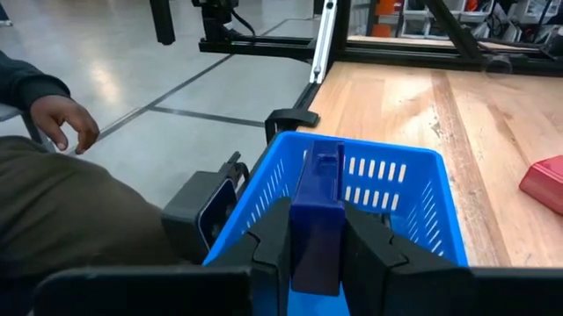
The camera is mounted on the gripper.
open gripper how much for the blue block located at (318,219)?
1.6 cm
How far off is the blue block located at (318,219) from the red charger block located at (542,181)?
(A) 39.4 cm
(B) 23.4 cm
B
